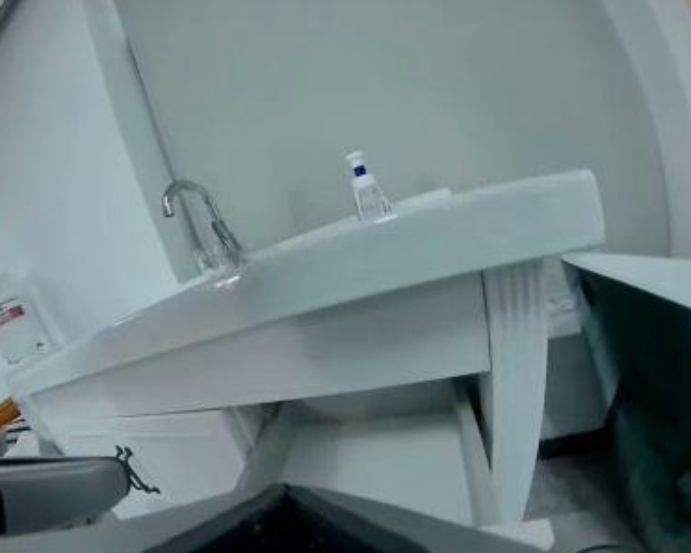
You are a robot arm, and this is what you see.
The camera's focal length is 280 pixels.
depth separation the spot at pixel (431, 242) to the drawer at pixel (365, 435): 15.8 cm.
the spot at pixel (216, 346) distance from lens: 24.9 cm.
the spot at pixel (389, 409) distance to camera: 34.6 cm.
